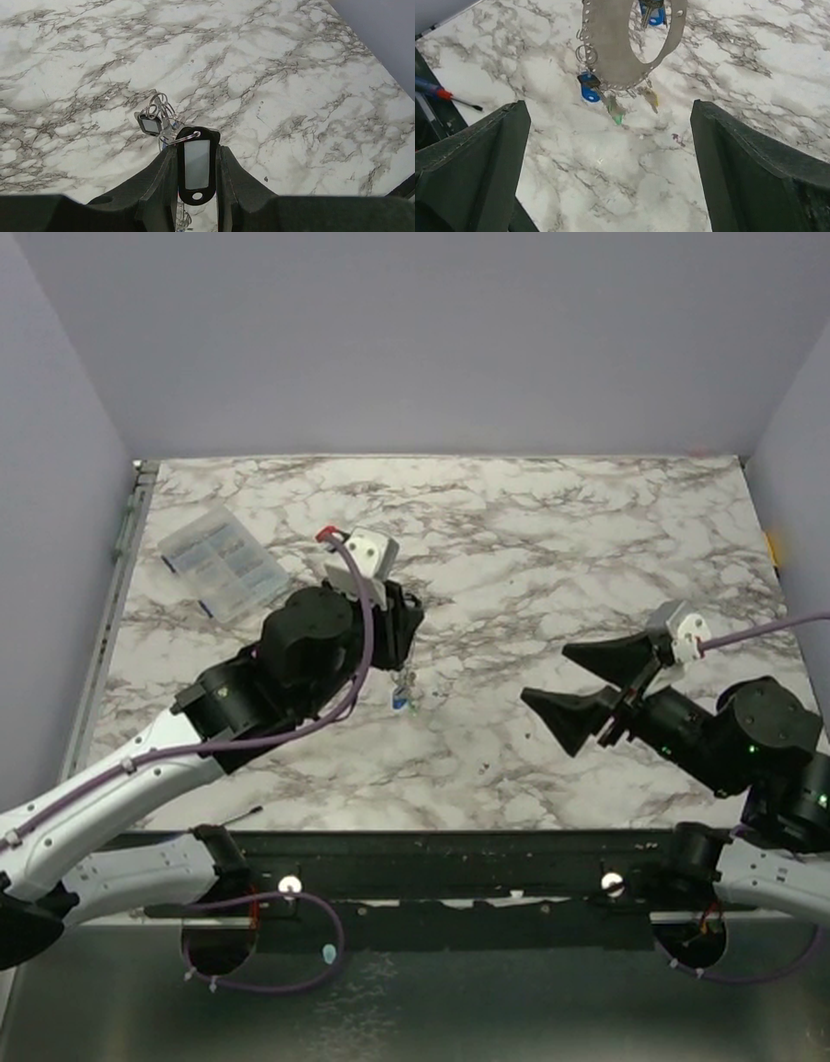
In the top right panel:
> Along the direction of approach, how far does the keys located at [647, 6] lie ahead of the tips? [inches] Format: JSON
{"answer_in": 5.4}
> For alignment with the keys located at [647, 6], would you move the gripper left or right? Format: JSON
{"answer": "right"}
